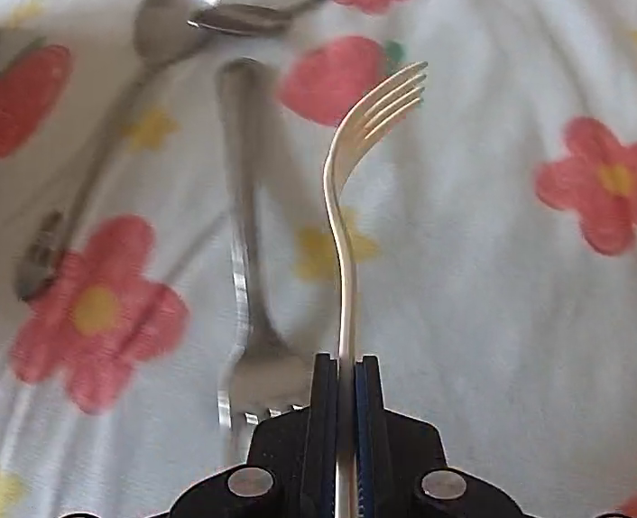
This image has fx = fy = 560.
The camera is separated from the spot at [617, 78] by 0.19 m.
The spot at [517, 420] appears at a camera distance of 0.14 m.
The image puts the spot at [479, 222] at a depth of 0.17 m.
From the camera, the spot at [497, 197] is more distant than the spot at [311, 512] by 0.10 m.
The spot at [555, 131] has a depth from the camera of 0.18 m.
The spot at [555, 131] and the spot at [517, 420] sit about 0.10 m from each other.
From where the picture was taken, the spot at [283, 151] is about 0.19 m away.
